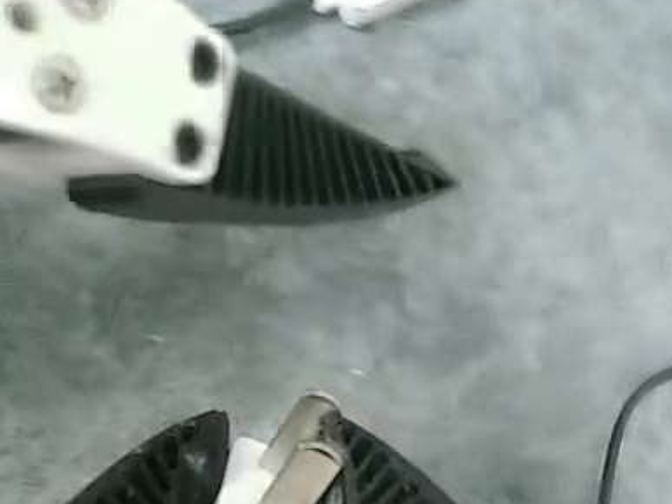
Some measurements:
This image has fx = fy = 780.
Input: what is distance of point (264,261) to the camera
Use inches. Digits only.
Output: 9.6
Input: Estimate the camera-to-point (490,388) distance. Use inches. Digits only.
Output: 9.9
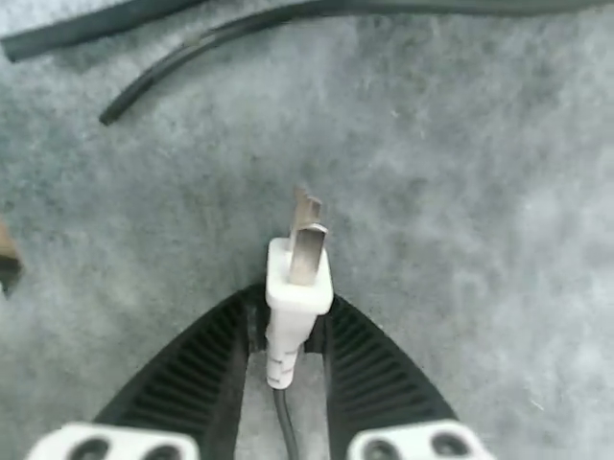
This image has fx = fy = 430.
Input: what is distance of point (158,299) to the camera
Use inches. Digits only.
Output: 4.8
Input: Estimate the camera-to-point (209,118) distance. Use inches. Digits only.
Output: 4.1
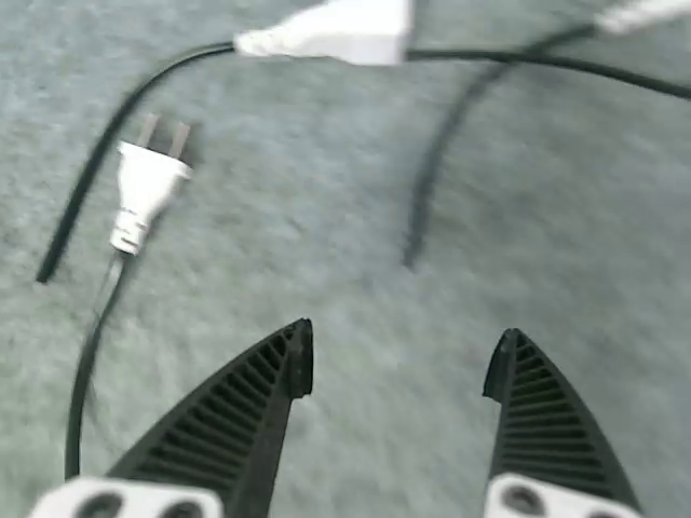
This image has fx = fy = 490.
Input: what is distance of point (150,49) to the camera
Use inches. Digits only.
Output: 7.9
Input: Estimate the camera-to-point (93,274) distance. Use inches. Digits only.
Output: 7.9
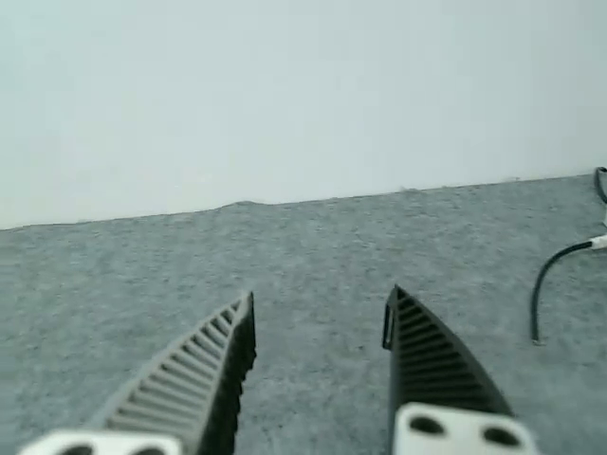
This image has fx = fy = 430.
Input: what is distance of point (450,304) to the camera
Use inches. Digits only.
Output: 13.0
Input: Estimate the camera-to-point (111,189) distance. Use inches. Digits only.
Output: 18.9
